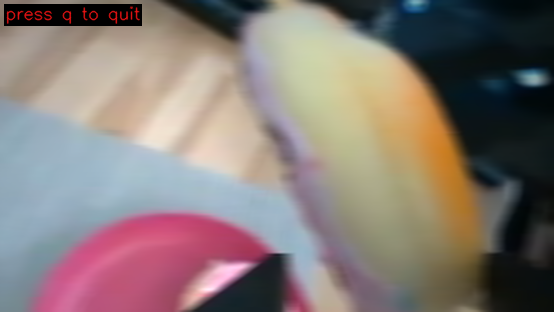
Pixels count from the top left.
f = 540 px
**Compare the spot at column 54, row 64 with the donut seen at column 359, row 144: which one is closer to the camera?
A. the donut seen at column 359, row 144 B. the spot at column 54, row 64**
A

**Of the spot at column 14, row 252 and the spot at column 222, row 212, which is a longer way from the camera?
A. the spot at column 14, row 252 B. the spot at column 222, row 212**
B

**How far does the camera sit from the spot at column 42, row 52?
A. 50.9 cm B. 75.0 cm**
A

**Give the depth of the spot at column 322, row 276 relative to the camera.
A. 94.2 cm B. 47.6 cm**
B

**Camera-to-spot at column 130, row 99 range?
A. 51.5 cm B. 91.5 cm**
A

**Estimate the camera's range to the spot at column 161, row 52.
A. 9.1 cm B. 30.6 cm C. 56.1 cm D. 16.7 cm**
C

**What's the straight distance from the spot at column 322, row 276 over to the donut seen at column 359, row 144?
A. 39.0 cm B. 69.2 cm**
A

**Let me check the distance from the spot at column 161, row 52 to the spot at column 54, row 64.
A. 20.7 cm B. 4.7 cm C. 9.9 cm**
C

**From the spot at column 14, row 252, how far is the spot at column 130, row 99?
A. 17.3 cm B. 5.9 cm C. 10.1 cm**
A

